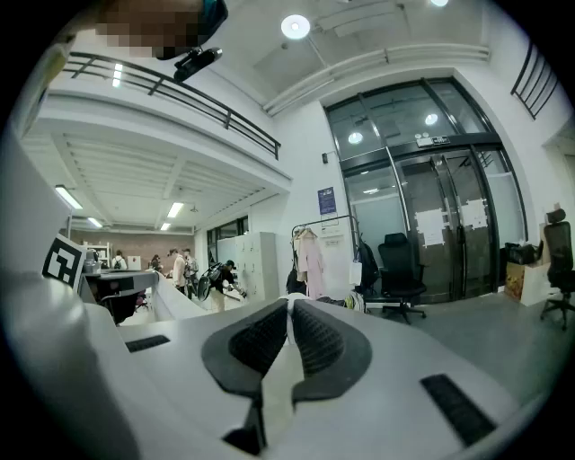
* **the surface at (x=393, y=227) z-depth (m):** 2.0
* **the surface at (x=352, y=295) → the surface at (x=386, y=193) length (m):** 1.8
* **distance from camera to the surface at (x=392, y=226) (m):** 2.0
